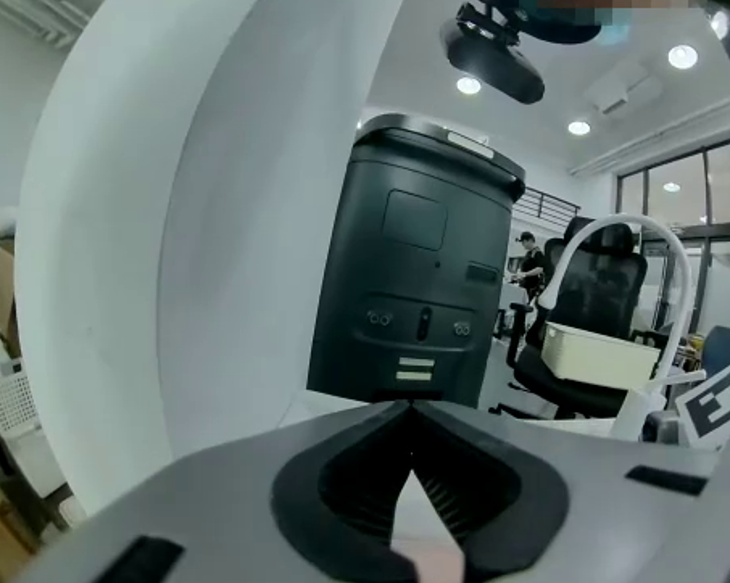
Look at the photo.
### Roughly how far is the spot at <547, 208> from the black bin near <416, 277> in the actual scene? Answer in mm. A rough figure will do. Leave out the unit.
6759

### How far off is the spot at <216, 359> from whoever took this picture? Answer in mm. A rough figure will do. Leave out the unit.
121

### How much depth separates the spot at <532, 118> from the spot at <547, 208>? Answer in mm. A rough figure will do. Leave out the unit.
986

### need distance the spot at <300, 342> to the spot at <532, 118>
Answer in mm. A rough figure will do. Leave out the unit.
6813

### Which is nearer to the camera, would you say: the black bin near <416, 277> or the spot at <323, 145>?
spot at <323, 145>

